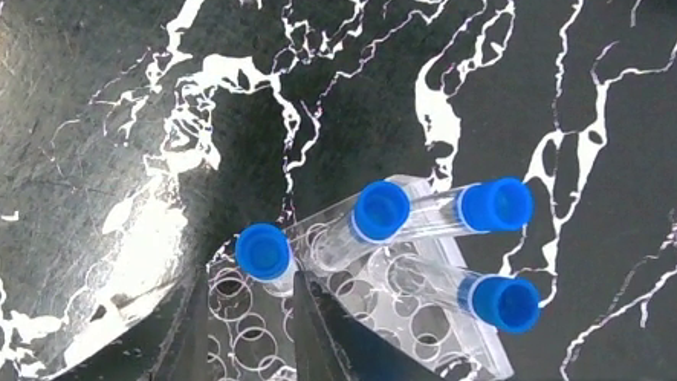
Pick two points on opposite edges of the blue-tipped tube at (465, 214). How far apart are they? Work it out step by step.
Actual size ≈ 1.2 cm
Edge pixels: (463, 186), (467, 233)
Size in pixels = √((467 - 463)² + (233 - 186)²) = 47 px
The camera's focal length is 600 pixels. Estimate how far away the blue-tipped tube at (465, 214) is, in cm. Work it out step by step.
Depth = focal length × actual size / size in pixels = 600 × 1.2 / 47 = 15.3 cm
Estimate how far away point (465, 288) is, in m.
0.16
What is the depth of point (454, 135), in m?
0.23
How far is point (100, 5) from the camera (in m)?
0.22
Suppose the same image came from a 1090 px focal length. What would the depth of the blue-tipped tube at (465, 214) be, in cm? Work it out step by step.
Depth = focal length × actual size / size in pixels = 1090 × 1.2 / 47 = 27.8 cm
